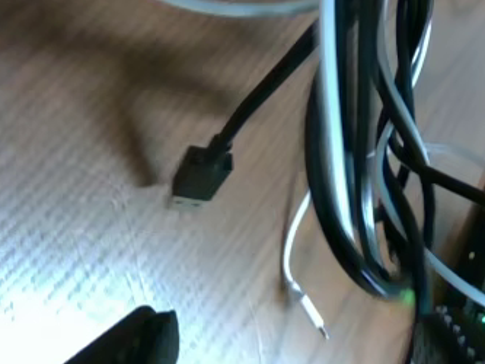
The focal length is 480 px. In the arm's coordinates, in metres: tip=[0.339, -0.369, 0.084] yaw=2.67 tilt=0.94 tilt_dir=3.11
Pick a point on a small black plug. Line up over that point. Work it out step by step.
Small black plug: at (206, 166)
Spot straight below the gripper: (73, 249)
Gap right in the picture ≈ 0.048 m
Gap up in the picture ≈ 0.025 m
Picture right, in the arm's axes = (cos(yaw), sin(yaw)) = (cos(2.67), sin(2.67)) = (-0.891, 0.454)
Picture up, in the arm's axes = (-sin(yaw), cos(yaw)) = (-0.454, -0.891)
Move = gap right * picture right + gap up * picture up = 0.048 * (-0.891, 0.454) + 0.025 * (-0.454, -0.891) = (-0.054, 0.000) m
Target = tip + move = (0.339, -0.369) + (-0.054, 0.000) = (0.285, -0.369) m
Length of the move = sqrt((-0.054)^2 + 0.000^2) = 0.054 m
Lined up to begin with (within 0.02 m)? 0.054 >= 0.02, so no
